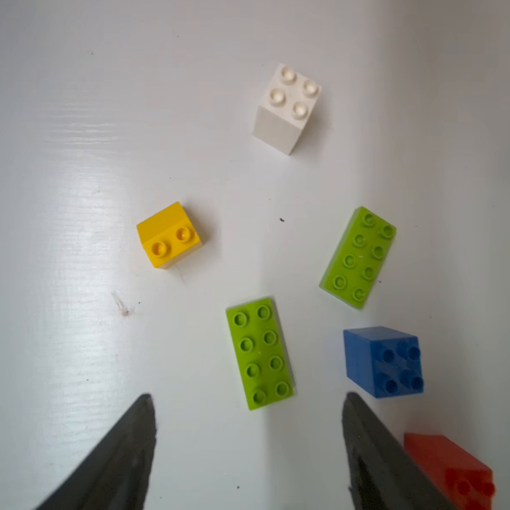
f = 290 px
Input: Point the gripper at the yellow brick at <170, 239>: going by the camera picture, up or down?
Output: up
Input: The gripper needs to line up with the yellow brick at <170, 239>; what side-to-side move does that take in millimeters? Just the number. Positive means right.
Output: -51
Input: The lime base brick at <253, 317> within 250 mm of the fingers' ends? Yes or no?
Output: Yes
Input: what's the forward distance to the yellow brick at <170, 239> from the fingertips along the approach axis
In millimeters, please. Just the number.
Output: 102
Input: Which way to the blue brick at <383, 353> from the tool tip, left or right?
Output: right
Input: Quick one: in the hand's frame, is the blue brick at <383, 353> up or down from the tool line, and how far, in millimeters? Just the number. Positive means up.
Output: -35
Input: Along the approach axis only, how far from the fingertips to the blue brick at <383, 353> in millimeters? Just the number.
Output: 62
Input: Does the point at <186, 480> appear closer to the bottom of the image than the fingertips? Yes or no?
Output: Yes
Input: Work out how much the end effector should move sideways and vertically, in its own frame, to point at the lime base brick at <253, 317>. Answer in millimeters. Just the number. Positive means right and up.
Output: (2, -37)
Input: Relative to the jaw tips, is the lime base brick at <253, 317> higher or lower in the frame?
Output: Higher
